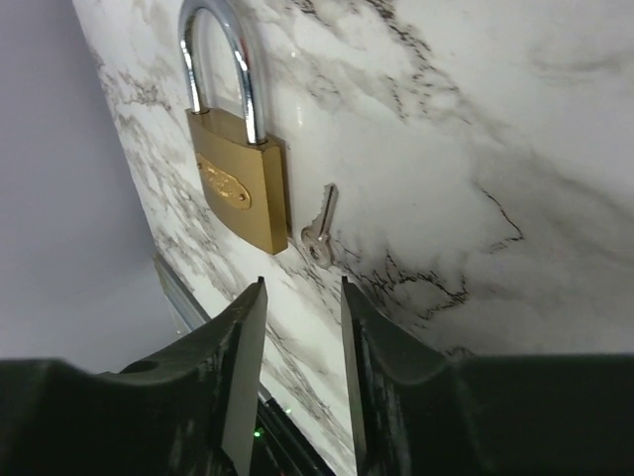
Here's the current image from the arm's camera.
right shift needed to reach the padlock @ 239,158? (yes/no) No.
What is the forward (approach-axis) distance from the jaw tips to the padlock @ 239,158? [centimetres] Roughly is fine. 4 centimetres.
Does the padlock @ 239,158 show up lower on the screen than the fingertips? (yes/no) No.
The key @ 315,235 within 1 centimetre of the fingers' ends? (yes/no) No.
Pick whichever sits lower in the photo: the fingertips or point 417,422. Point 417,422.
